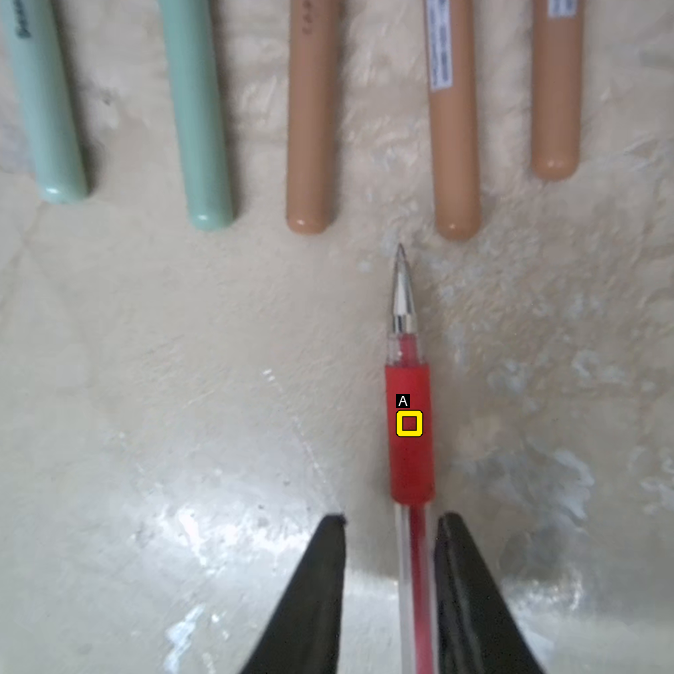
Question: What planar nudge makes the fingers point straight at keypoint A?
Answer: right by 0.5 cm, up by 1.6 cm

